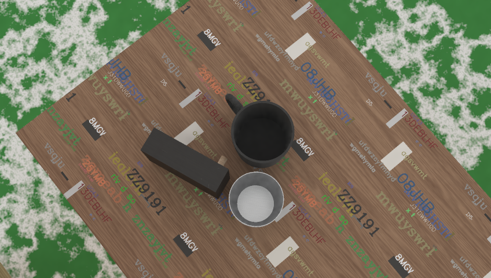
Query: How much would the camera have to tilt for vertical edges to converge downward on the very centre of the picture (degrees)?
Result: 11
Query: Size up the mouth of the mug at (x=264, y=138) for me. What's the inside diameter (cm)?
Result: 8.7
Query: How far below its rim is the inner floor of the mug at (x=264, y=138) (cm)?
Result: 8.0
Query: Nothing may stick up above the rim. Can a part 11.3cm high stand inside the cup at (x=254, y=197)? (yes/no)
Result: no
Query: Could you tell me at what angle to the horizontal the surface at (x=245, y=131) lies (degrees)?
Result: 0
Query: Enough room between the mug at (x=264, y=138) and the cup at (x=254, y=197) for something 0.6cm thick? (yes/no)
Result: yes
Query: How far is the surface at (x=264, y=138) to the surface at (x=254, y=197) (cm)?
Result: 9.5
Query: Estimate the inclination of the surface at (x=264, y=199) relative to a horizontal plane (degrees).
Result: 0
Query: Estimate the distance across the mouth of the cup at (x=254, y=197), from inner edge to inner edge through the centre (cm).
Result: 7.8
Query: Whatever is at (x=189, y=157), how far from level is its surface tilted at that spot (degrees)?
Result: 0
